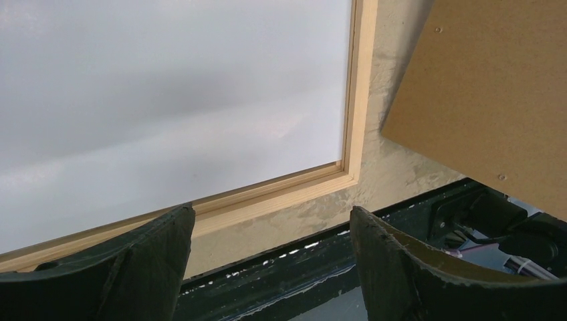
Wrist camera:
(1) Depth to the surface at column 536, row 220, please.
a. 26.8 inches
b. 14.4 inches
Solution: b
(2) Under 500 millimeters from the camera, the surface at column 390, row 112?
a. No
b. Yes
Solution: b
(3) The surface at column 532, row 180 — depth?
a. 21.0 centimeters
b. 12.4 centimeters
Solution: a
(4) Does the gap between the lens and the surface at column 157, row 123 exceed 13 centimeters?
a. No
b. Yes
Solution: b
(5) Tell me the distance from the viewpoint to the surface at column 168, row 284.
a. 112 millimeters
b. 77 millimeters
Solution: a
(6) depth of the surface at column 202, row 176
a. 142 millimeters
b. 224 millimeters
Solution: b
